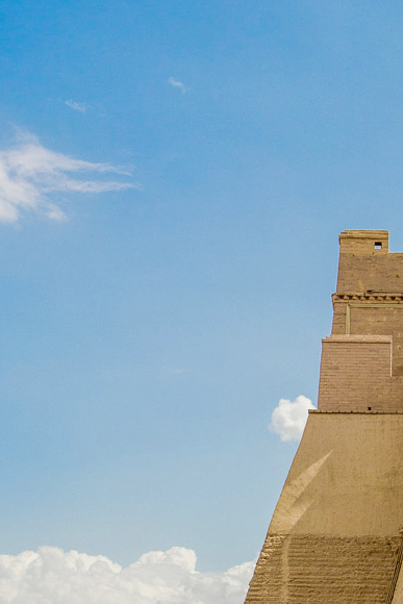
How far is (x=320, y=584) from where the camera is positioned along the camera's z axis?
12497 millimetres

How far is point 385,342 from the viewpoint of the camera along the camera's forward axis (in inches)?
593

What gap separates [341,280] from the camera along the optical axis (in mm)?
19395

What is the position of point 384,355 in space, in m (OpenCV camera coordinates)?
(2.93, 0.86, 14.95)

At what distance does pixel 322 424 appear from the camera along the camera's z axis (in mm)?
14376

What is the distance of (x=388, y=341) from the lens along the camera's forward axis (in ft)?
49.5

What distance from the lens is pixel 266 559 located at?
12919mm

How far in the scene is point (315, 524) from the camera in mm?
13197

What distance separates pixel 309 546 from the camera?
13.0m

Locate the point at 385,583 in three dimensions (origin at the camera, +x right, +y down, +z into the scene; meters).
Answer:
(2.47, 3.77, 12.33)

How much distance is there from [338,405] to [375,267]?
18.0ft

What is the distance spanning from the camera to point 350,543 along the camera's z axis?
12.9m

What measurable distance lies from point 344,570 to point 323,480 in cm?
151

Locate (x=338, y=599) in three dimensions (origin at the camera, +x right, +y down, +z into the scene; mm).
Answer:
(1829, 3965, 12303)
